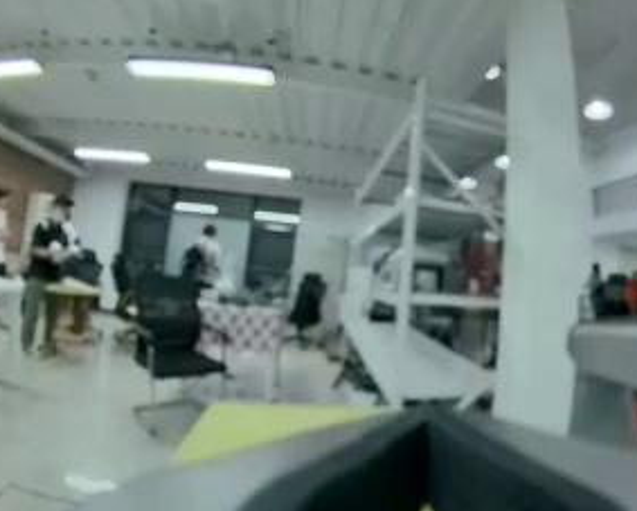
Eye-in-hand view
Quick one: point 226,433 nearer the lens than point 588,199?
yes
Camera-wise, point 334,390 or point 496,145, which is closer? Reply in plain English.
Point 496,145 is closer.
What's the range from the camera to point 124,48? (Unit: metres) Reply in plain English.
I'd say 2.79 m.
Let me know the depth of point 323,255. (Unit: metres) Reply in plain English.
Maybe 5.85 m.
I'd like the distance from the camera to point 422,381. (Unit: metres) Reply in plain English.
It's roughly 1.48 m from the lens.
